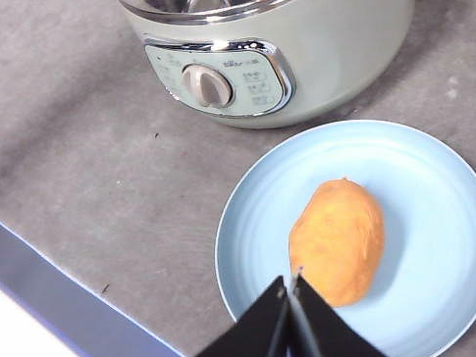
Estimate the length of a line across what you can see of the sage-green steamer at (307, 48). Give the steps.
Actual size ≈ 20.8 cm
Edges: (144, 48), (397, 48)
Apparent size = 397 − 144 = 253 px
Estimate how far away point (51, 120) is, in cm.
50.9
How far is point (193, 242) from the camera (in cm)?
38.2
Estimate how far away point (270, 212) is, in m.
0.366
